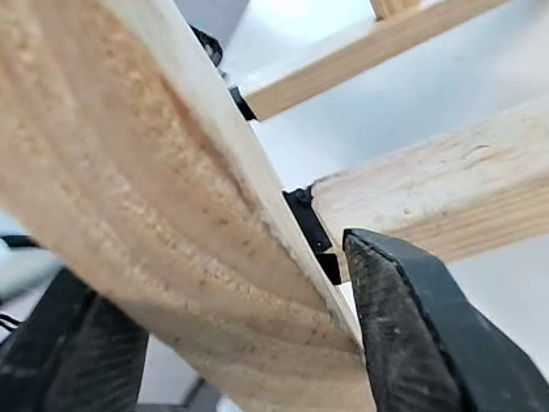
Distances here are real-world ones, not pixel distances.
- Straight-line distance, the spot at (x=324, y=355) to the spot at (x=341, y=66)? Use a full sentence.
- A straight line from the spot at (x=324, y=355) to the spot at (x=341, y=66) would be 18.7 cm long.
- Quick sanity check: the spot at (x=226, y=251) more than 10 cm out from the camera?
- No
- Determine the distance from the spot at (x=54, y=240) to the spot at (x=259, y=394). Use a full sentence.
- The spot at (x=259, y=394) lies at a distance from the spot at (x=54, y=240) of about 5.7 cm.
